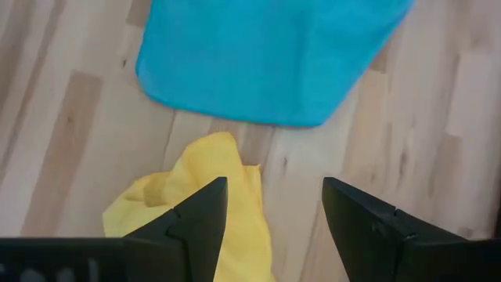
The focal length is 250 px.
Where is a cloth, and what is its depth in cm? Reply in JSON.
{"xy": [258, 61], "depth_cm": 31.9}
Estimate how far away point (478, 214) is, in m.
0.34
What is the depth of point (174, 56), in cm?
31.0
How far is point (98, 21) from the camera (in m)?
0.31
